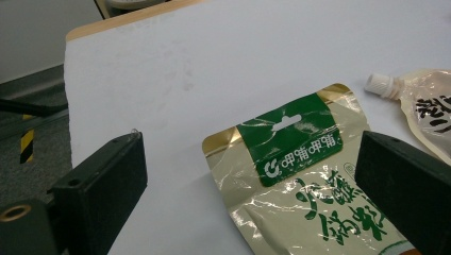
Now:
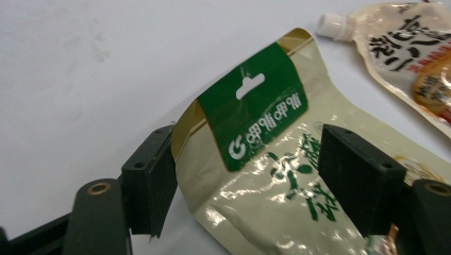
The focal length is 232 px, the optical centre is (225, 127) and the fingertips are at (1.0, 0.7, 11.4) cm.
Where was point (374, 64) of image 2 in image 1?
[418, 123]
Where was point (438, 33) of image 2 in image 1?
out of view
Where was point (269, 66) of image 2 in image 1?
[306, 110]
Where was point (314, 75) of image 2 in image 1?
[351, 122]
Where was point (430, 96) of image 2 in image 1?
out of view
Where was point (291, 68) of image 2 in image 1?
[328, 114]
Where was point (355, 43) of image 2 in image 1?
[400, 101]
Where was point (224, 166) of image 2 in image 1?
[259, 180]
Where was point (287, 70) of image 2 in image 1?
[323, 115]
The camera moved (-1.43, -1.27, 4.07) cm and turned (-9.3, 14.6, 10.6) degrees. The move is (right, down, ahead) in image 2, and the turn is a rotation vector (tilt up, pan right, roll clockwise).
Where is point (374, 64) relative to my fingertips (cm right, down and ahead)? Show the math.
In image 1: (418, 123)
Lens distortion: small
With the camera's turn undone = (418, 123) rotated by (9.3, -14.6, -10.6) degrees = (331, 62)
Parallax in x = 331 − 374 = -43 px
Pixels from centre = 331 − 225 = 106 px
Depth = (focal length × move right − pixels from centre × move ahead) / parallax = (232 × (-1.43) − 106 × 4.07) / (-43) = (-331.76 − 431.42) / (-43) = -763.18 / (-43) = 17.7 cm
Right of the camera ≈ 11.5 cm
Down from the camera ≈ -4.9 cm
From the fingertips = (right, down, depth) − fingertips = (11.5, -4.9, 17.7) − (1.0, 0.7, 11.4) = (10.5, -5.6, 6.3) cm
Between the fingers? no
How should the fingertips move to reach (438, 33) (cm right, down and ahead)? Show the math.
In image 1: out of view, so can't triangulate
Estimated depth ≈ 18.2 cm
Right of the camera ≈ 16.9 cm
Down from the camera ≈ -7.5 cm
From the fingertips = (right, down, depth) − fingertips = (16.9, -7.5, 18.2) − (1.0, 0.7, 11.4) = (15.9, -8.2, 6.8) cm
Between the fingers? no
